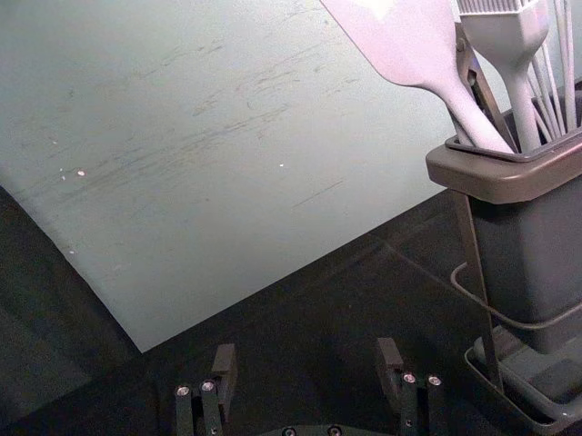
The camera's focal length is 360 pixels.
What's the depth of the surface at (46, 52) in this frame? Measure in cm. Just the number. 53.4
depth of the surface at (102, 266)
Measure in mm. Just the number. 650
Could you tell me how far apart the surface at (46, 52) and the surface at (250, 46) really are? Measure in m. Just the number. 0.313
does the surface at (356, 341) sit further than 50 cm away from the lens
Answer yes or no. no
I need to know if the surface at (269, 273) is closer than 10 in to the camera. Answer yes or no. no
